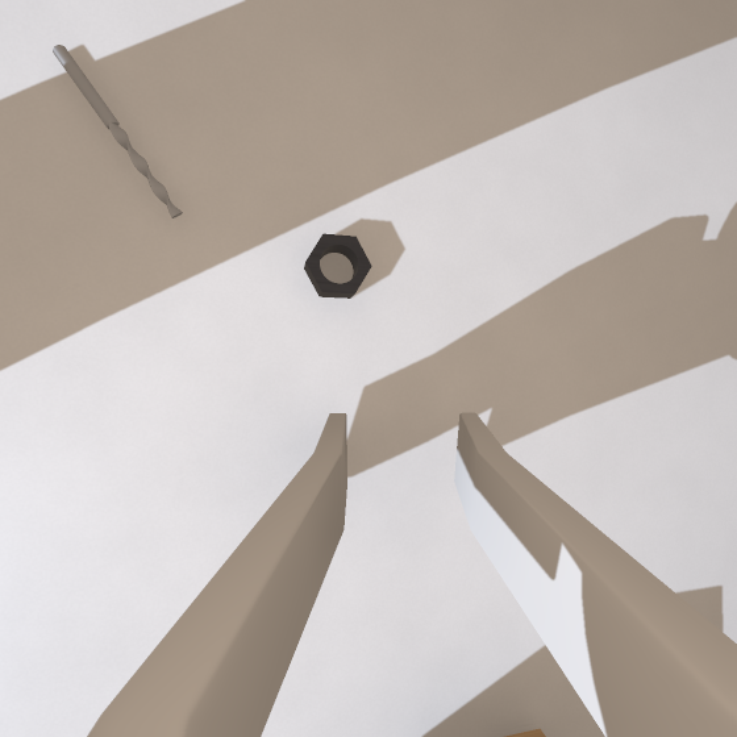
The hand is nearer to either the drill bit @ (112, 124) or the nut @ (346, 250), and that one is the nut.
The arm's lateral step to align the jaws with the spot at pixel (624, 427) is 7.9 cm right.
To be in line with the spot at pixel (642, 53), the fingertips should slide 8.6 cm right.
The spot at pixel (375, 153) is located 8.8 cm from the end effector's fingertips.
The estimated depth of the spot at pixel (624, 427) from the camera is 14.6 cm.
Looking through the camera, the spot at pixel (642, 53) is about 14.6 cm away.
